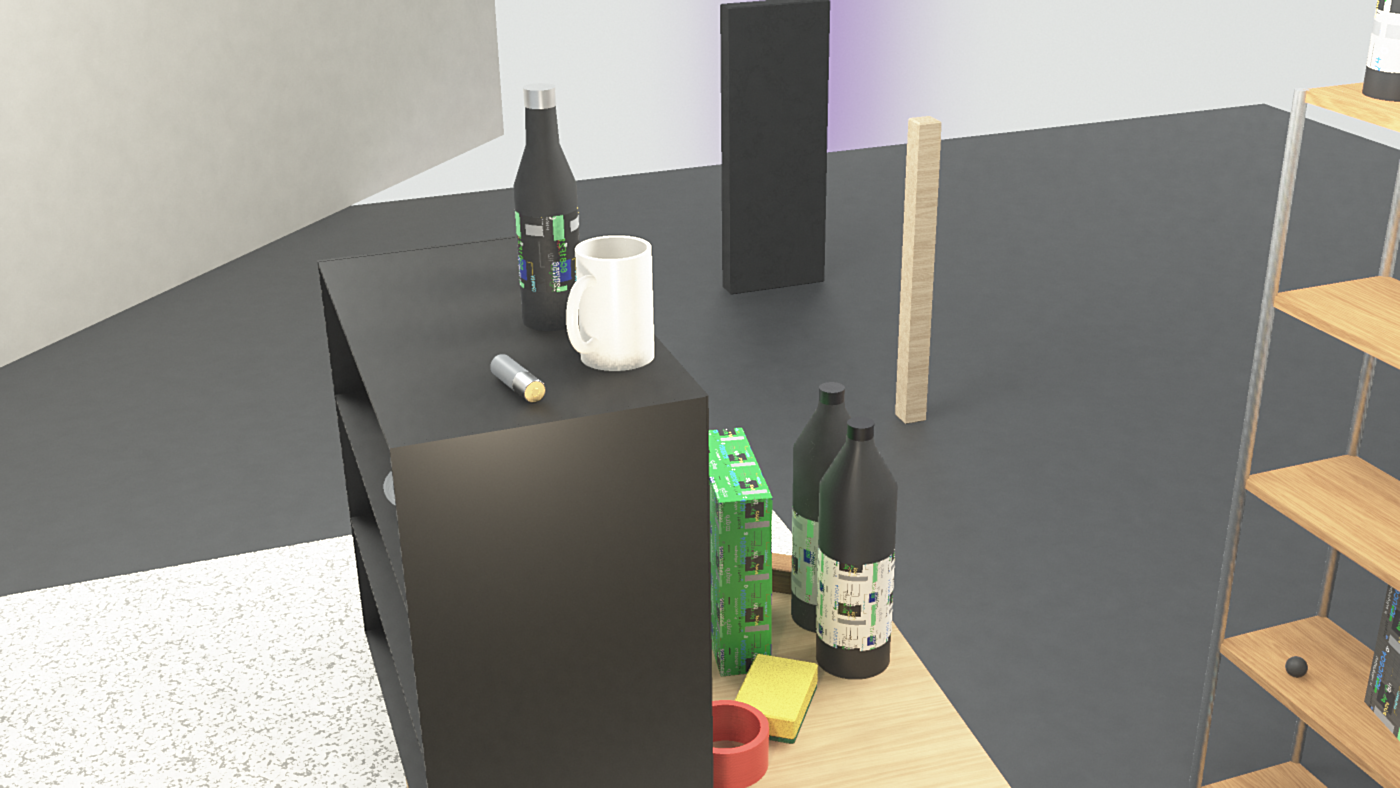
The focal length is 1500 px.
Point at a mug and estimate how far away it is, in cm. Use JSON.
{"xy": [612, 303], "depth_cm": 134.0}
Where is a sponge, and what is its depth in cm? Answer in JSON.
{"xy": [780, 693], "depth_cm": 167.3}
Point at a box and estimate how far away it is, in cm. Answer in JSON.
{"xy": [739, 553], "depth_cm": 169.4}
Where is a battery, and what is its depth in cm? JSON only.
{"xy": [518, 378], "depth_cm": 131.0}
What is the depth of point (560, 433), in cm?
127.8
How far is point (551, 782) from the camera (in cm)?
142.0
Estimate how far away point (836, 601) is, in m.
1.72
